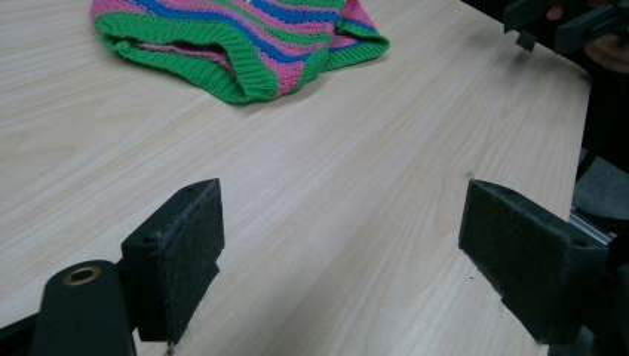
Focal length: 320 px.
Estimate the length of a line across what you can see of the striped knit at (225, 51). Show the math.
Real size ~ 19.6 cm
Edge pixels: (116, 51), (383, 51)
Size in the image = 383 - 116 = 267 px
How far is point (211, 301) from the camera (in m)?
0.132
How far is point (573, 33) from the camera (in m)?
0.250
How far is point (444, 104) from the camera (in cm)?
26.0
